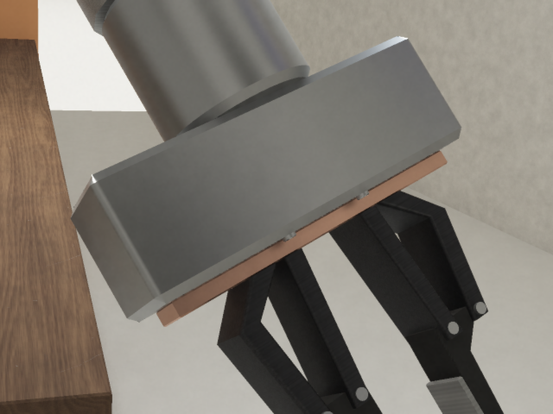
camera distance difference the point at (367,29) vs the point at (142,159) (cm): 443
the point at (402,176) depth (cm): 31
camera range to the point at (90,201) (cm): 26
camera depth of the point at (104,301) (cm): 293
